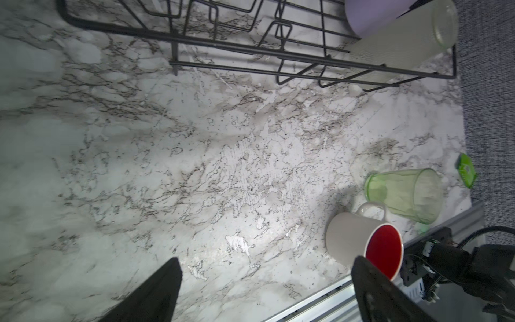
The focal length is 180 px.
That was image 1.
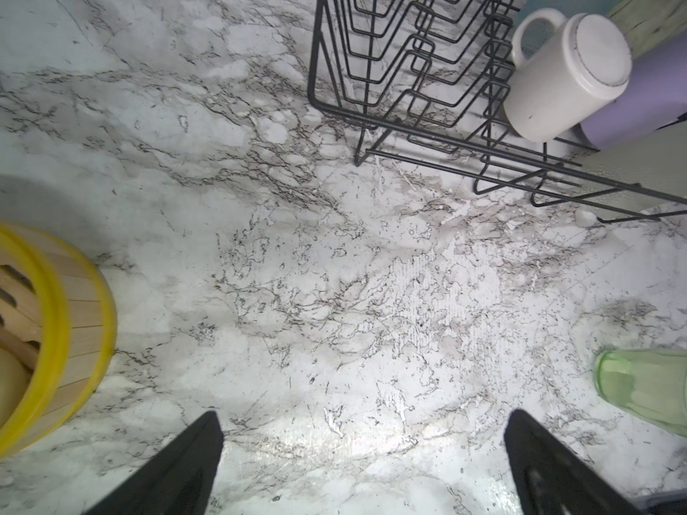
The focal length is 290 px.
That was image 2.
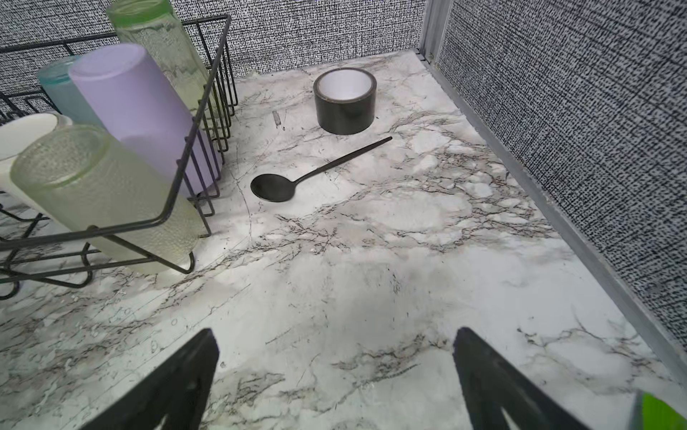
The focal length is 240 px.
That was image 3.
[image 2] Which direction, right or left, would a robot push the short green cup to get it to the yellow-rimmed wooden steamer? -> left
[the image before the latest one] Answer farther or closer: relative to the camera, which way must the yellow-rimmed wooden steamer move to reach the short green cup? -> farther
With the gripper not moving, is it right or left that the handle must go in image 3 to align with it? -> left
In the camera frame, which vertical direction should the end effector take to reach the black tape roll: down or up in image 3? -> up
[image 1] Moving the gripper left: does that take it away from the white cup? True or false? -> true
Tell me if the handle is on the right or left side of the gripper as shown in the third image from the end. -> right
